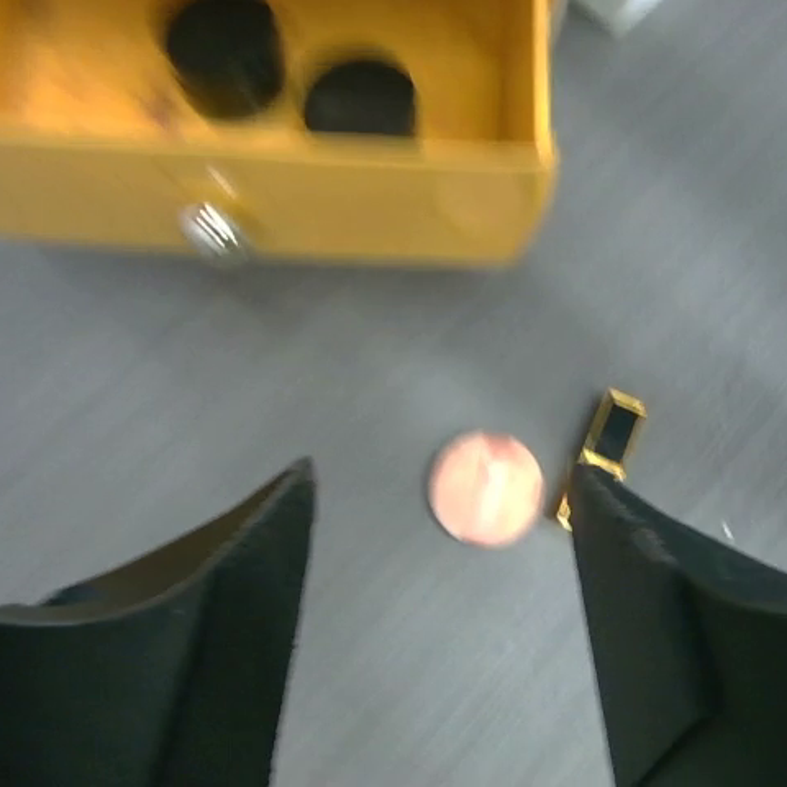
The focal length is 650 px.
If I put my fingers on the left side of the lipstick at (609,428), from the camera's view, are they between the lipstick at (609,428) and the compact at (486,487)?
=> Yes.
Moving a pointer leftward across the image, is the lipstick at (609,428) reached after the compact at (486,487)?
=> No.
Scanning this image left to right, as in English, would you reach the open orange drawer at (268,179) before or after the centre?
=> Before.
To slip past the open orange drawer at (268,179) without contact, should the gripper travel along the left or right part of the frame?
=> Right.
